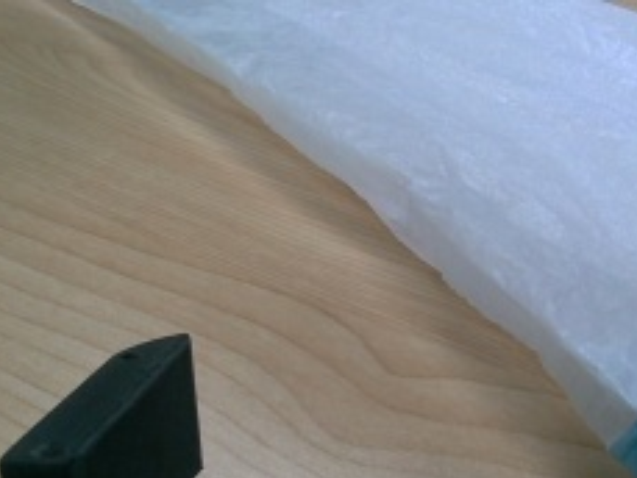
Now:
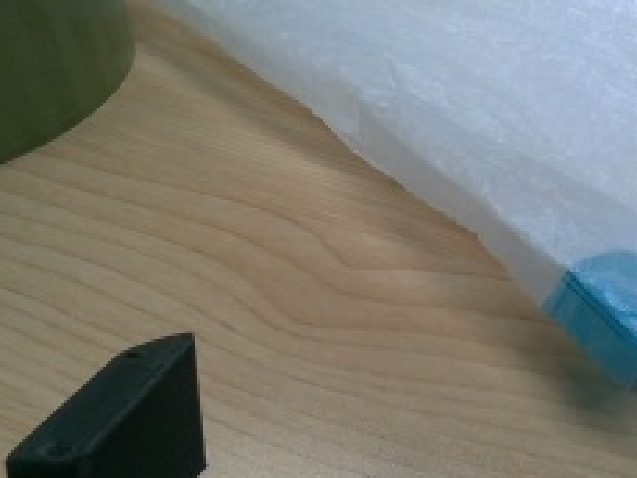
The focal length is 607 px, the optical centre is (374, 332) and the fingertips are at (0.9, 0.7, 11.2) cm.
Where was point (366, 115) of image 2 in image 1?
[415, 209]
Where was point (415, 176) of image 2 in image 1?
[469, 282]
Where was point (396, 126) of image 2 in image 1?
[449, 227]
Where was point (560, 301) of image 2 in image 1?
[632, 447]
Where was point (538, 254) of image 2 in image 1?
[608, 392]
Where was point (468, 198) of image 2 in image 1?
[529, 317]
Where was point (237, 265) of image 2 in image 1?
[275, 368]
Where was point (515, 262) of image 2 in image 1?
[581, 396]
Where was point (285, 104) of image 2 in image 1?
[327, 180]
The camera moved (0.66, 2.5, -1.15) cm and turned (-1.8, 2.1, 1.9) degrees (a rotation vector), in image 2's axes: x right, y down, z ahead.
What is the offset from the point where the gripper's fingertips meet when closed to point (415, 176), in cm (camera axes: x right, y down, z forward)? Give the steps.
Match in image 1: (469, 282)
Lens distortion: small
Corrected for the turn = (469, 282) rotated by (1.8, -2.1, -1.9) degrees = (445, 260)
Parallax in y = 260 - 176 = 84 px
Pixels from centre = 260 - 332 = -72 px
Depth = (focal length * move down - pixels from centre * move ahead) / parallax = (607 * 2.5 - (-72) * (-1.15)) / 84 = (1517.5 - 82.8) / 84 = 1434.7 / 84 = 17.1 cm
Right of the camera = (x - centre x) * depth / focal length = (415 - 374) * 17.1 / 607 = 1.2 cm
Down from the camera = (y - centre y) * depth / focal length = (176 - 332) * 17.1 / 607 = -4.4 cm
Offset = (right, down, depth) - fingertips = (1.2, -4.4, 17.1) - (0.9, 0.7, 11.2) = (0.3, -5.1, 5.9) cm
If I closed now, would that point be between the fingertips? no
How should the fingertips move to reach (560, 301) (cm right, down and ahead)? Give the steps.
Match in image 1: (632, 447)
Lens distortion: small
Corrected for the turn = (632, 447) rotated by (1.8, -2.1, -1.9) degrees = (608, 418)
Parallax in y = 418 - 301 = 117 px
Pixels from centre = 418 - 332 = 86 px
Depth = (focal length * move down - pixels from centre * move ahead) / parallax = (607 * 2.5 - 86 * (-1.15)) / 117 = (1517.5 - (-98.9)) / 117 = 1616.4 / 117 = 13.8 cm
Right of the camera = (x - centre x) * depth / focal length = (560 - 374) * 13.8 / 607 = 4.2 cm
Down from the camera = (y - centre y) * depth / focal length = (301 - 332) * 13.8 / 607 = -0.7 cm
Offset = (right, down, depth) - fingertips = (4.2, -0.7, 13.8) - (0.9, 0.7, 11.2) = (3.3, -1.4, 2.6) cm
If I closed now, would that point be between the fingertips? no
